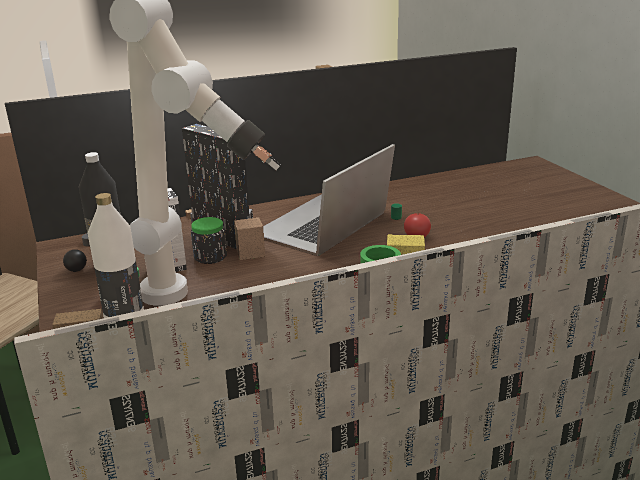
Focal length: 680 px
Estimate how far from the lens the jar near (208, 240) is. (Unit: m) Roughly is fine.
approximately 1.8 m
I'd like the distance from the camera to the box near (249, 238). (Unit: m) Roughly is fine.
approximately 1.8 m
Need depth of the laptop near (339, 208) from the camera. (Unit: m) Roughly is fine.
approximately 1.8 m
